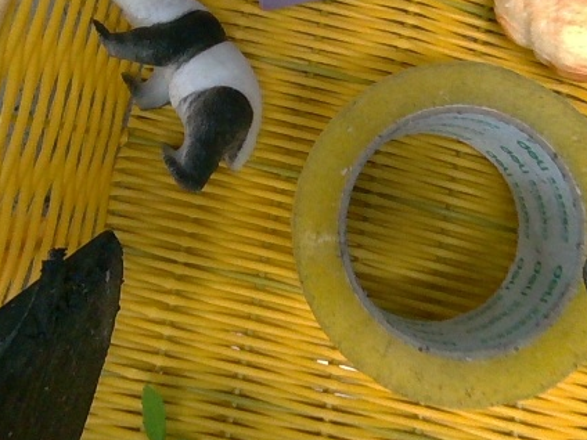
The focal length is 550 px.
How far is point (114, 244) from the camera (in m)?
0.096
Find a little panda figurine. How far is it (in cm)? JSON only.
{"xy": [194, 78], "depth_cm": 19.2}
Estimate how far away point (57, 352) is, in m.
0.078
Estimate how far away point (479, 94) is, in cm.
17.9
